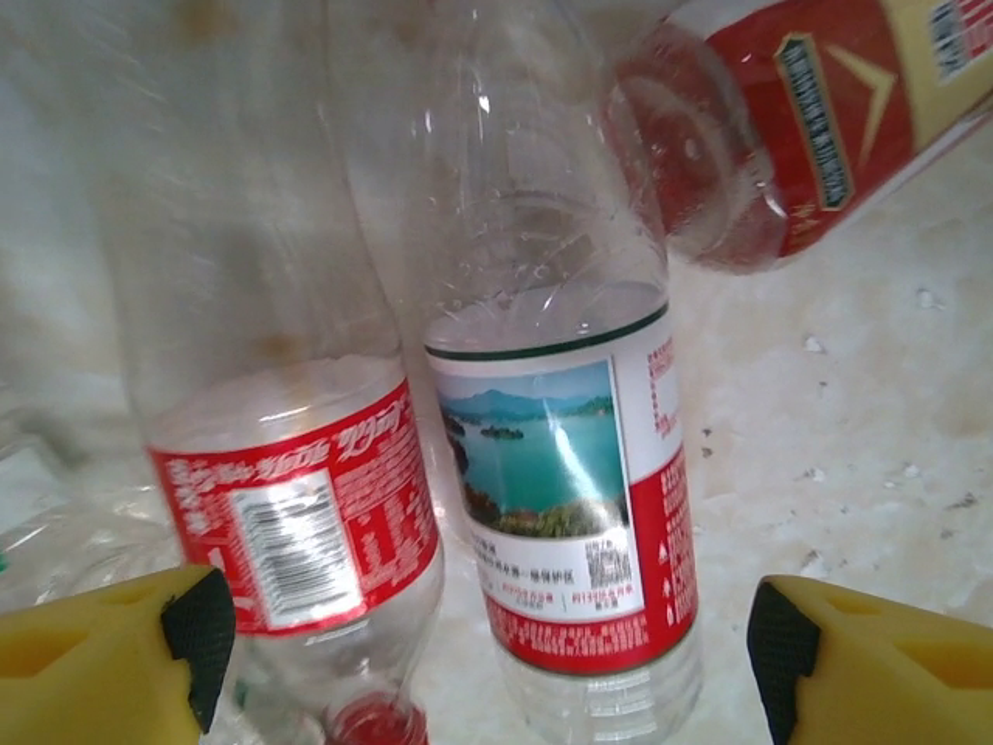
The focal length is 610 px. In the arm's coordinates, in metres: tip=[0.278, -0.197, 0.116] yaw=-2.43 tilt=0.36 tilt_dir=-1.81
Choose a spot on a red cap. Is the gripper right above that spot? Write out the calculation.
Red cap: pixel (374, 720)
Where the gripper would land: (423, 470)
Gap right in the image: about -0.014 m
Gap up in the image: about -0.085 m
Image right, in the arm's axes = (cos(yaw), sin(yaw)) = (cos(-2.43), sin(-2.43)) = (-0.757, -0.653)
Image up, in the arm's axes = (-sin(yaw), cos(yaw)) = (0.653, -0.757)
Move = gap right * image right + gap up * image up = -0.014 * (-0.757, -0.653) + (-0.085) * (0.653, -0.757) = (-0.045, 0.073) m
Goal = tip + move = (0.278, -0.197) + (-0.045, 0.073) = (0.233, -0.124) m
Distance to move = sqrt((-0.045)^2 + 0.073^2) = 0.086 m
Lined up (within 0.02 m)? 0.086 >= 0.02, so no
